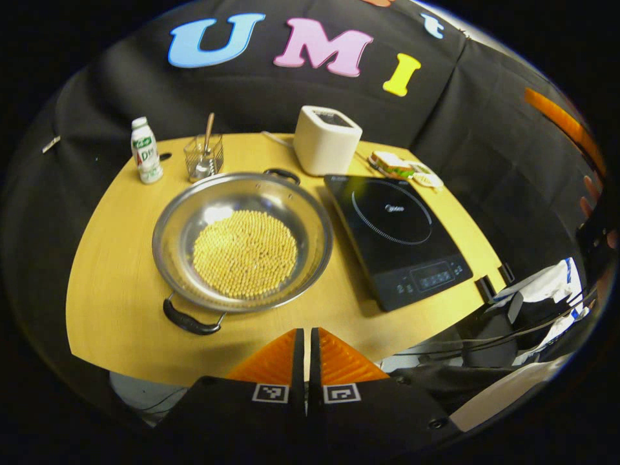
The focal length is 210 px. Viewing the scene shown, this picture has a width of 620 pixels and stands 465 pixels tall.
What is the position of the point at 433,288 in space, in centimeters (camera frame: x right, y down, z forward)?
(20.7, 10.5, 29.5)

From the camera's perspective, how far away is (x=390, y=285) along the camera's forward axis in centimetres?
28.7

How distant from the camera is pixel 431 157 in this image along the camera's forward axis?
100.4cm

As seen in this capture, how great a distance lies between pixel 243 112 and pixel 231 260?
0.699 meters

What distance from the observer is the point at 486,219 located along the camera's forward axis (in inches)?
31.18

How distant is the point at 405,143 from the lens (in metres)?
1.027

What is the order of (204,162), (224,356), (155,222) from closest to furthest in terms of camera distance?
1. (224,356)
2. (155,222)
3. (204,162)

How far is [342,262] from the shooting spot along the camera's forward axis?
0.364 metres

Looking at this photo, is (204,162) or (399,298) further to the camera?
(204,162)

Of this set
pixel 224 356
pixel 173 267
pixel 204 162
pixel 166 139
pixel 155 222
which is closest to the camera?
pixel 224 356

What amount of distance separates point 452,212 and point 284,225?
21.97 inches

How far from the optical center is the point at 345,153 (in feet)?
1.636

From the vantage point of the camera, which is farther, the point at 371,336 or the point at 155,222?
the point at 155,222

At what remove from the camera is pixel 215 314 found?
10.18 inches

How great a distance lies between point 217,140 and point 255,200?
9.58 inches

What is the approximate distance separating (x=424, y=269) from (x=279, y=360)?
12.36 inches

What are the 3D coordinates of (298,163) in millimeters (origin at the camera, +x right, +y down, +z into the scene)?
(-34, -234, 596)

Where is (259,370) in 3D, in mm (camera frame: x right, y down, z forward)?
(-25, 77, 79)

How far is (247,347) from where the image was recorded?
0.775ft

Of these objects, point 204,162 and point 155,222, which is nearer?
point 155,222

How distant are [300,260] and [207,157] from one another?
336mm

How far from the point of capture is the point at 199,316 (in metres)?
0.250

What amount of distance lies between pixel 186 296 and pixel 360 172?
22.70 inches
